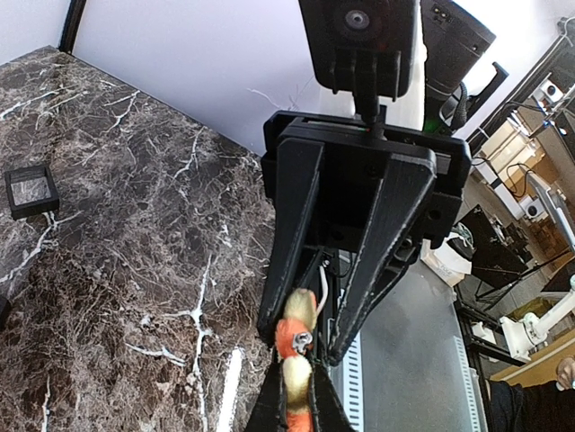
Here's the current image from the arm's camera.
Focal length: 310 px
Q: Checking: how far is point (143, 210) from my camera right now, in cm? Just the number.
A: 41.9
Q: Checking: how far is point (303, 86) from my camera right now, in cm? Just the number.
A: 63.1
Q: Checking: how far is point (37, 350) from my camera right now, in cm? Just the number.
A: 22.2
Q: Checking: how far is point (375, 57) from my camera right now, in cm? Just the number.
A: 9.9
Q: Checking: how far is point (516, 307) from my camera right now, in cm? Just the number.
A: 297.7
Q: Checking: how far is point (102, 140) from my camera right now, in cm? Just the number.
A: 45.2
